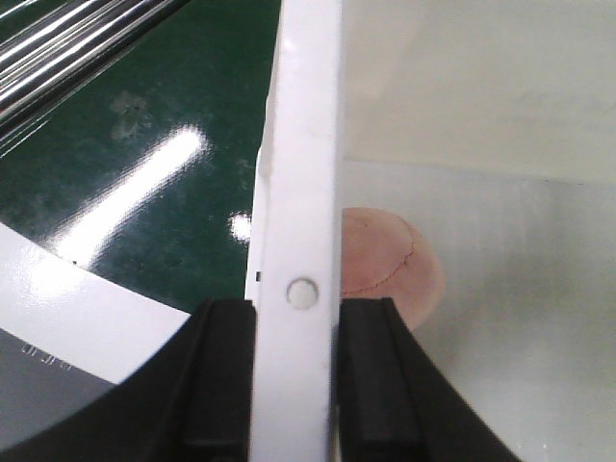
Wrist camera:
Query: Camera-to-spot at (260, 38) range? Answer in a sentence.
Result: Along the camera's viewing axis, the spot at (260, 38) is 53.0 cm out.
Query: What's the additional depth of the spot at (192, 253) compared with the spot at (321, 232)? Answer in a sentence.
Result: Subtracting the depth of the spot at (321, 232) from that of the spot at (192, 253) gives 31.0 cm.
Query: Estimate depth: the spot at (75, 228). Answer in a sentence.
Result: The range from the camera to the spot at (75, 228) is 41.0 cm.
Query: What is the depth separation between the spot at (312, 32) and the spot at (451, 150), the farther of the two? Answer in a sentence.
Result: The depth offset of the spot at (451, 150) relative to the spot at (312, 32) is 23.7 cm.
